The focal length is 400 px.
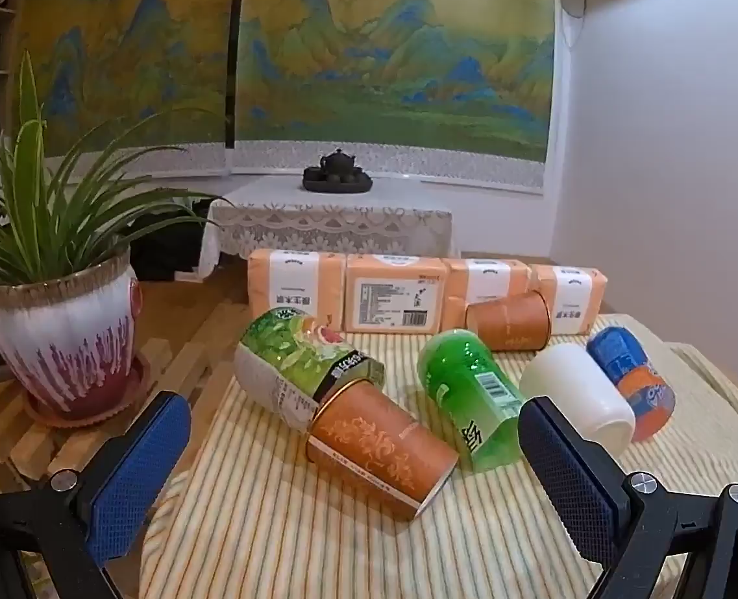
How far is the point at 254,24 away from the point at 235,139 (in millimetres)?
554

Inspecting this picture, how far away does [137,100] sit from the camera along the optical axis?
1.505 metres

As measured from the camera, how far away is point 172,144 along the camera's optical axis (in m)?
1.608

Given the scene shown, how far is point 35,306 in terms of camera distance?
21.9 cm

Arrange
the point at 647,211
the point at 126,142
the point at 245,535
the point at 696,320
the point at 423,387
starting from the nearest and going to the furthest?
the point at 245,535
the point at 423,387
the point at 696,320
the point at 647,211
the point at 126,142

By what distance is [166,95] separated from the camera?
4.955ft

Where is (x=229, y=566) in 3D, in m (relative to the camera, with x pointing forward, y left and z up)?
(0.189, 0.081, -0.161)

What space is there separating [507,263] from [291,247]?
783 millimetres

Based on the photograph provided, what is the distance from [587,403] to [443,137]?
5.337 ft

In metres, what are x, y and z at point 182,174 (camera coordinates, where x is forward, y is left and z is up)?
(1.668, 0.880, 0.584)

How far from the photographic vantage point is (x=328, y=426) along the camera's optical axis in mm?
239

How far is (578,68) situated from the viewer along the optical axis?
1429mm

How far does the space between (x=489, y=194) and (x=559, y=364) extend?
1.617 metres

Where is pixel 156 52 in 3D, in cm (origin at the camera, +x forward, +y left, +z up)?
(141.4, 99.9, 115.4)

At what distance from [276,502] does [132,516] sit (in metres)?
0.197

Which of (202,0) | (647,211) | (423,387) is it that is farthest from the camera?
(202,0)

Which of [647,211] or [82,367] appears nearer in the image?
[82,367]

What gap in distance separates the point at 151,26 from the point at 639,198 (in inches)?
87.04

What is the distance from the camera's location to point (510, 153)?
1.687m

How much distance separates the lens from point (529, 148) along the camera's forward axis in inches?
66.05

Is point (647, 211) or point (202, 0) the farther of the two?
point (202, 0)

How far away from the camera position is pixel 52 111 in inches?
57.76

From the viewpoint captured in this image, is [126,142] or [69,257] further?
[126,142]
